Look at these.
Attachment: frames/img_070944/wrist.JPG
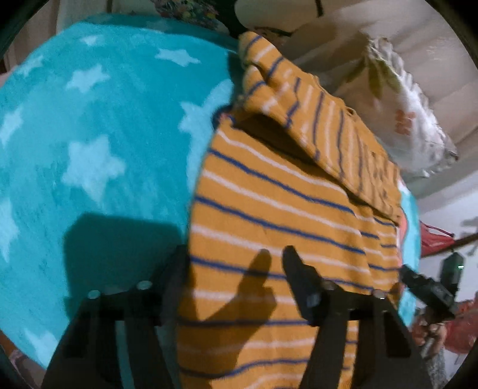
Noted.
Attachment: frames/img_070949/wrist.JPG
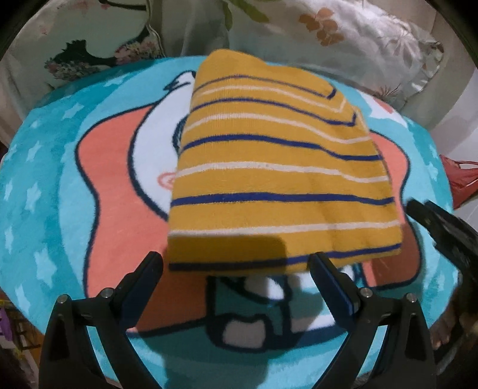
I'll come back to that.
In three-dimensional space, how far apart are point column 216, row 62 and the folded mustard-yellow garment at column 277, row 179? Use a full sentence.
The 3D distance between point column 216, row 62 and the folded mustard-yellow garment at column 277, row 179 comes to 18.4 cm.
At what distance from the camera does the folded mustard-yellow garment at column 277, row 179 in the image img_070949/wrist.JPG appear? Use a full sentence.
The image puts the folded mustard-yellow garment at column 277, row 179 in the image img_070949/wrist.JPG at a depth of 11.9 cm.
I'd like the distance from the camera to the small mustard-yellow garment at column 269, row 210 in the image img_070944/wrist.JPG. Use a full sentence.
Looking through the camera, the small mustard-yellow garment at column 269, row 210 in the image img_070944/wrist.JPG is about 14.9 cm away.
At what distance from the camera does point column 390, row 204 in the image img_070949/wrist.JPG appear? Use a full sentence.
In camera coordinates, point column 390, row 204 in the image img_070949/wrist.JPG has a depth of 12.0 cm.
